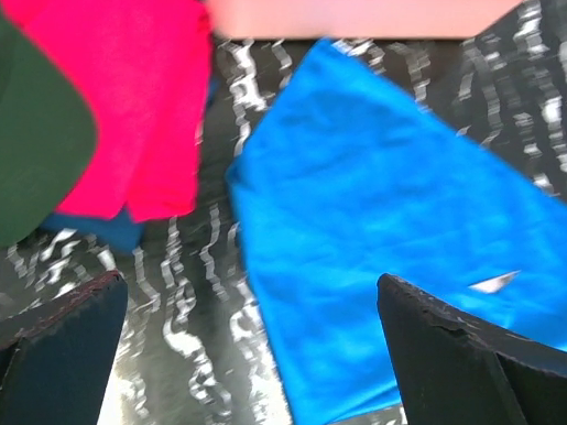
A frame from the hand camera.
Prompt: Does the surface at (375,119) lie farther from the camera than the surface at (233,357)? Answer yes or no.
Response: yes

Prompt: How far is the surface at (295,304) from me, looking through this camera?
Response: 36.0 cm

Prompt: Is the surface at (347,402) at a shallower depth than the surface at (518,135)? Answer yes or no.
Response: yes

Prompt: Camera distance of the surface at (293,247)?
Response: 36.7 cm

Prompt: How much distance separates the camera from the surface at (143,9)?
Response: 35.0 cm

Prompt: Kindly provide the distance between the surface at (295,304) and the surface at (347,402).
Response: 8.9 cm

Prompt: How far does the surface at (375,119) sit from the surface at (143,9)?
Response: 22.6 cm

